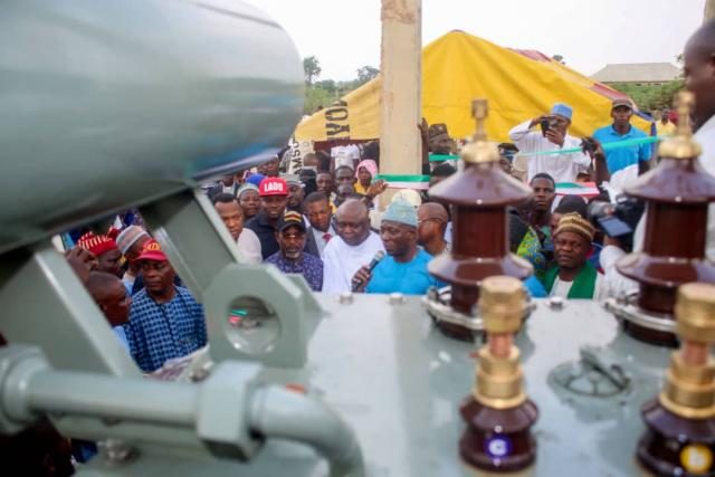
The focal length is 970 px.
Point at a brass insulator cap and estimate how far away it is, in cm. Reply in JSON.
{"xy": [682, 132], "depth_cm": 142.5}
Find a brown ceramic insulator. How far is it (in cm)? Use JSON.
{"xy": [478, 234], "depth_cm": 148.4}
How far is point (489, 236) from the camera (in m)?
1.479
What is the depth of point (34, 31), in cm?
118.4
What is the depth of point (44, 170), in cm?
120.8
